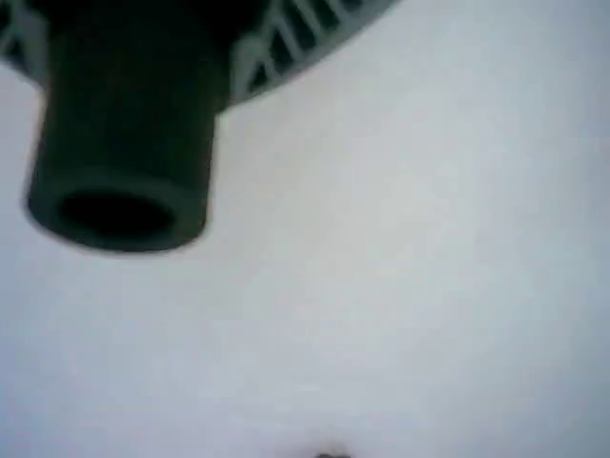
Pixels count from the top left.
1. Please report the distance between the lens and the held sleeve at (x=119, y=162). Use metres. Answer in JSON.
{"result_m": 0.061}
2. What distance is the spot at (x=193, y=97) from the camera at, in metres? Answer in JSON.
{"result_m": 0.069}
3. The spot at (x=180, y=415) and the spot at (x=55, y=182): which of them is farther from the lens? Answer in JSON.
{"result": "spot at (x=180, y=415)"}
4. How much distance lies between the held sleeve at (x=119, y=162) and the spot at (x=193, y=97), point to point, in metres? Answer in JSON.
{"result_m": 0.016}
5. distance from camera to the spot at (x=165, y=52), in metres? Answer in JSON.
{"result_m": 0.067}
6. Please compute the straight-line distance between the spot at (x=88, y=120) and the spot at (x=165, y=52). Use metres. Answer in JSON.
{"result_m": 0.016}
